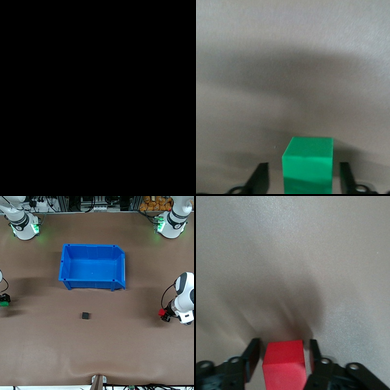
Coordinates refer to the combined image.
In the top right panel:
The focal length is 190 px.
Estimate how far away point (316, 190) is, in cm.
12.8
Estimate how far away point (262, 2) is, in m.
0.13
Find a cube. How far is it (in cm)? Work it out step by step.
Position in the image: (308, 168)
Edges: (282, 168), (332, 169)
Apparent size = sqrt((332 - 282)^2 + (169 - 168)^2) = 50 px
Physical size: about 3.4 cm
Distance = focal length * physical size / apparent size = 190 * 3.4 / 50 = 12.9 cm
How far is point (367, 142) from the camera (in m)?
0.15
